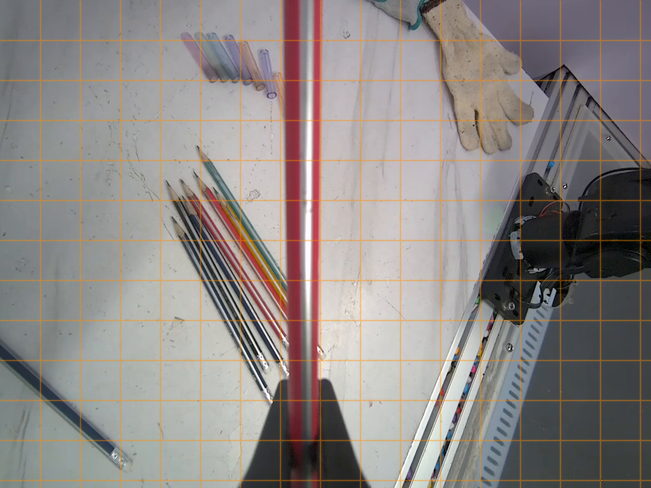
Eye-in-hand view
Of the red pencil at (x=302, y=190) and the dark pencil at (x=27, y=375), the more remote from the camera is the dark pencil.
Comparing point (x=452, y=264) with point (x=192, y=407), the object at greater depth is point (x=452, y=264).
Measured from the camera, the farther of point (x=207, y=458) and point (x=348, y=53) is point (x=348, y=53).
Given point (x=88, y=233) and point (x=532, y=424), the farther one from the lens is point (x=532, y=424).
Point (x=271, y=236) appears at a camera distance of 273 mm.
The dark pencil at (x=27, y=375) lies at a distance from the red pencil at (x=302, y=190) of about 280 mm.
